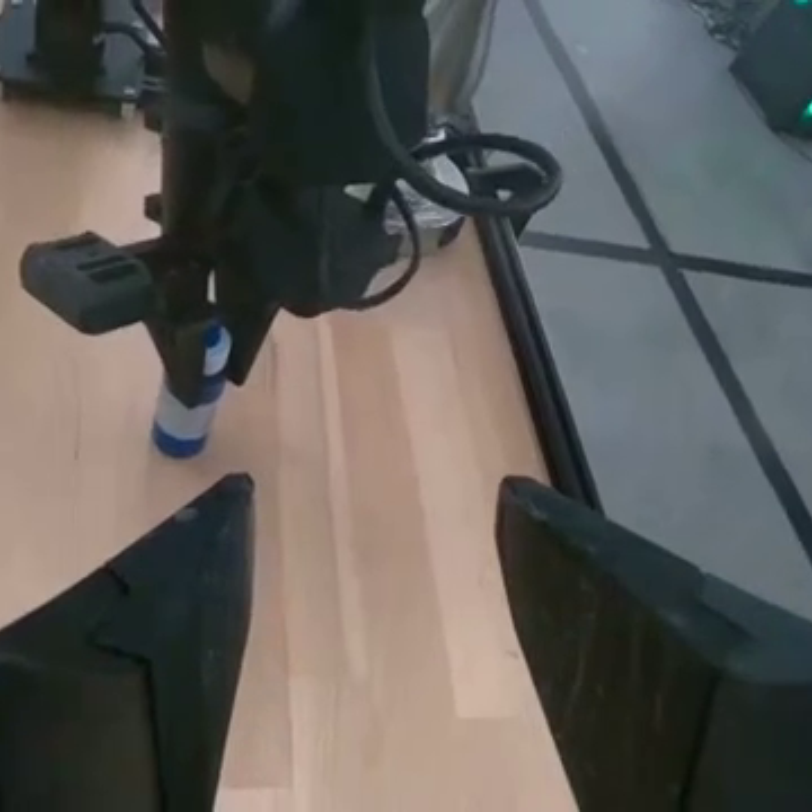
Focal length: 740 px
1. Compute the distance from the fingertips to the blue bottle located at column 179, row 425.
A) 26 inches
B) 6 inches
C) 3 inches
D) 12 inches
D)
